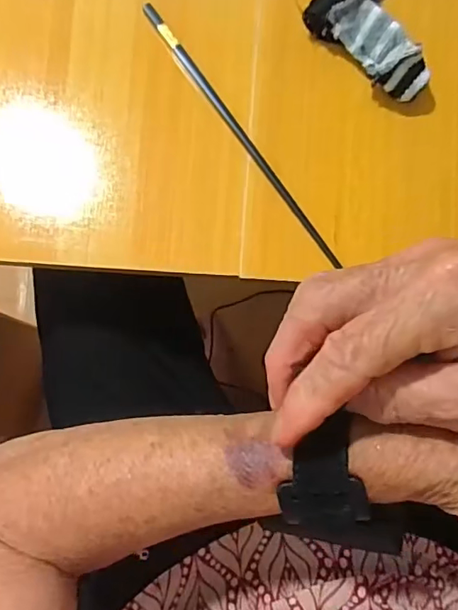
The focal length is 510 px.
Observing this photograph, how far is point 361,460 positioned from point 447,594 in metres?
0.192

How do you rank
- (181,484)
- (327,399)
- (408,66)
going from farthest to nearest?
1. (408,66)
2. (181,484)
3. (327,399)

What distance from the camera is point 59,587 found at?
0.207 m

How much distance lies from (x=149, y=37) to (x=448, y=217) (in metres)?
0.247

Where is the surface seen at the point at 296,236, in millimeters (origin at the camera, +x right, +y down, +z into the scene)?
(46, -45, 353)

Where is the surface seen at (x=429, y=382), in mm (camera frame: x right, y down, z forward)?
(69, 27, 174)

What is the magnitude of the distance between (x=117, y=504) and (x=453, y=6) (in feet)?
1.324

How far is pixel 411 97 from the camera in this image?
35.8cm

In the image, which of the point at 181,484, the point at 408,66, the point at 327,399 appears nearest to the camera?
the point at 327,399

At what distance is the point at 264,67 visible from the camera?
0.377 m

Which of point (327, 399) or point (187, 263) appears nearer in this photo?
point (327, 399)

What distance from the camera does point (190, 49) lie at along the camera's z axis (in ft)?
1.237

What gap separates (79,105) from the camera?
0.377 m

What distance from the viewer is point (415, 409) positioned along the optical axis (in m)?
0.177

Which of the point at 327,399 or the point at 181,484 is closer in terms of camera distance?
the point at 327,399

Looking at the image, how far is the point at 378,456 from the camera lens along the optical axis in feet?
0.622

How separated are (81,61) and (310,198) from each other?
19.3 centimetres

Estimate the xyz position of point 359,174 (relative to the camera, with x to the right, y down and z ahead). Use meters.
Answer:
(0.090, -0.089, 0.362)

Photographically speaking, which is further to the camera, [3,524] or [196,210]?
[196,210]

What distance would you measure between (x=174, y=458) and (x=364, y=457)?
0.077 m

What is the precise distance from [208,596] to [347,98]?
0.350 metres

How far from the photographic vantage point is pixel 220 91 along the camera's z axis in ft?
1.225

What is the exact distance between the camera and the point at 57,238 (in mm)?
356
